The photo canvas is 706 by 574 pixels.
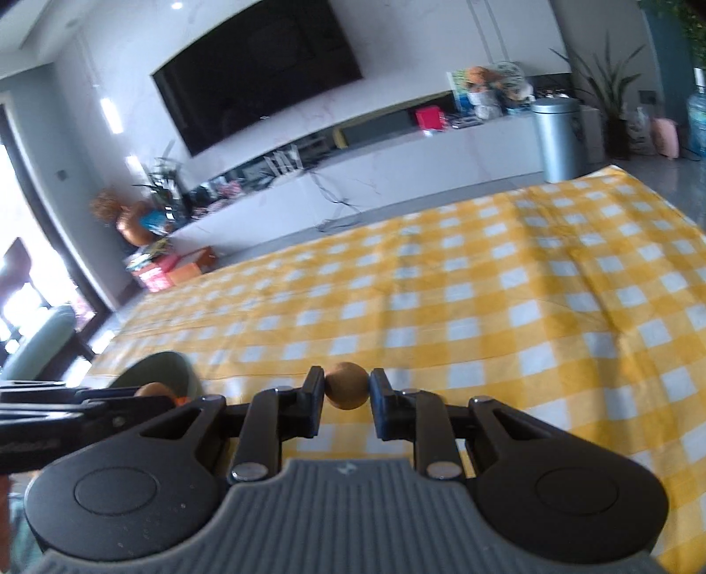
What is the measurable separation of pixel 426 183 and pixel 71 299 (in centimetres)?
291.4

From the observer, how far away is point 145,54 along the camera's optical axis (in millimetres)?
1485

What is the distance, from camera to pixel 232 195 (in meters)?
2.056

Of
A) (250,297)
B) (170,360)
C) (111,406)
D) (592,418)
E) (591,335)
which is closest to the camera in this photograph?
(111,406)

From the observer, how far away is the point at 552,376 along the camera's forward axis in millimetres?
216

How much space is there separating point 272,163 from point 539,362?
199.6 centimetres

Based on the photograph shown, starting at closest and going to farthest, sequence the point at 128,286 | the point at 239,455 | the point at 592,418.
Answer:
1. the point at 239,455
2. the point at 592,418
3. the point at 128,286

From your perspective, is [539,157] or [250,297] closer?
[250,297]

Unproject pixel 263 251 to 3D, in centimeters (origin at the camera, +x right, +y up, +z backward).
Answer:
(-49.5, 27.8, -189.9)

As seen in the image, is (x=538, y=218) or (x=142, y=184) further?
(x=142, y=184)

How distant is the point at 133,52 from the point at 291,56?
129.4 centimetres

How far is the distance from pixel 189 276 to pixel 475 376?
2127 mm

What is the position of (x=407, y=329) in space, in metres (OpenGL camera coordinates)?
(0.062, -0.032, -0.332)

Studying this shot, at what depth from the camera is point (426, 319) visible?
333mm

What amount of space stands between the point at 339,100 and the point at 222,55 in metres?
0.763

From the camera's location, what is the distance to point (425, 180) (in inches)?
63.21

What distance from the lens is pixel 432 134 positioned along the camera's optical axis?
1482mm

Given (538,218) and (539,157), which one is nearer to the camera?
(538,218)

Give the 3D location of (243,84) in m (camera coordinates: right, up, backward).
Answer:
(-0.597, 1.225, -1.550)

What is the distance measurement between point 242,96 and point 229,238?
903 millimetres

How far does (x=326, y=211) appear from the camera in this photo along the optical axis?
1800mm

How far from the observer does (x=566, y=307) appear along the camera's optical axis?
0.258m

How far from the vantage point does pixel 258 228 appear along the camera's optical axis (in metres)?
1.941
